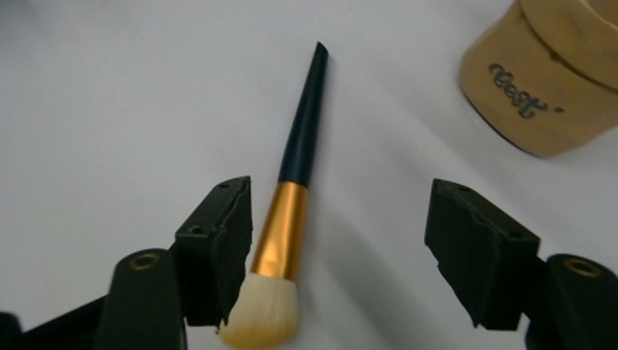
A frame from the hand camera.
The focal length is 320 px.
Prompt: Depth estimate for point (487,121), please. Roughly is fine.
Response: The distance between the camera and point (487,121) comes out to 18 centimetres.

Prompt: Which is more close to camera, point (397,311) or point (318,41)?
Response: Between point (318,41) and point (397,311), the nearer to the camera turns out to be point (397,311).

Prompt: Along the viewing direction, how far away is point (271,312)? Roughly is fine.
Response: From where the picture was taken, point (271,312) is about 14 centimetres away.

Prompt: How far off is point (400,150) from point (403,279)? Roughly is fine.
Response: The Euclidean distance from point (403,279) to point (400,150) measures 7 centimetres.

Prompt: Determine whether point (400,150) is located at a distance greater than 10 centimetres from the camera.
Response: yes

